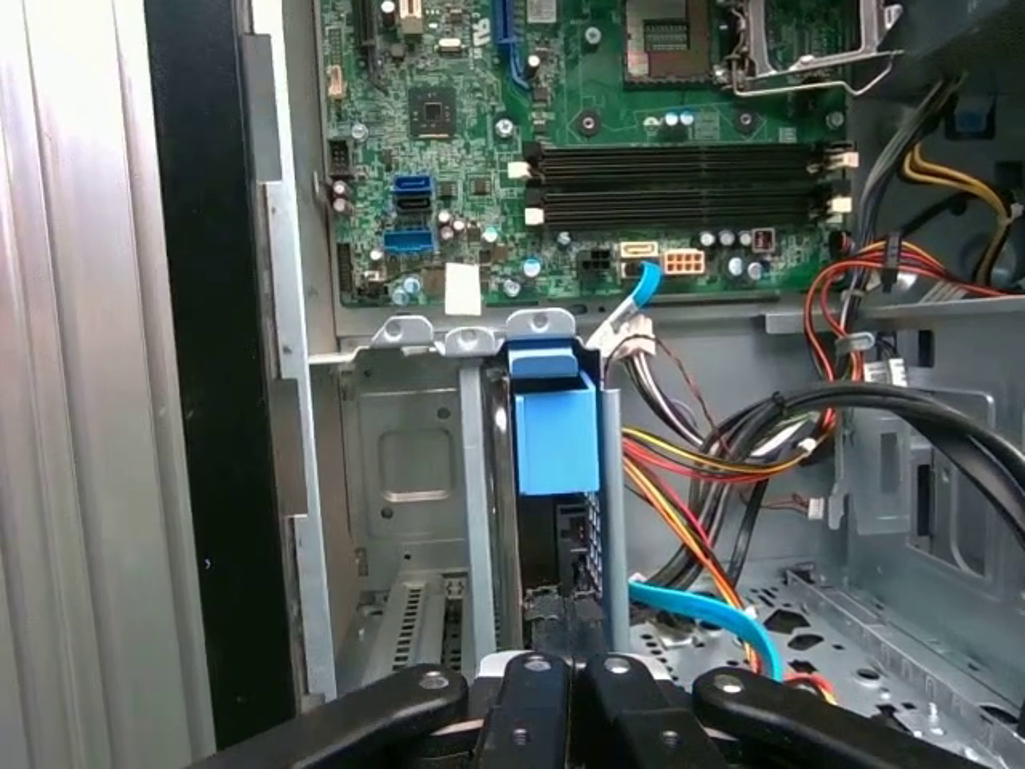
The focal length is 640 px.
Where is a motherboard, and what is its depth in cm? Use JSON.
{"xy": [546, 144], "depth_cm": 29.2}
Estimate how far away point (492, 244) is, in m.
0.292
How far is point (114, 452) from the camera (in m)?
0.307
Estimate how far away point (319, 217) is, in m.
0.276
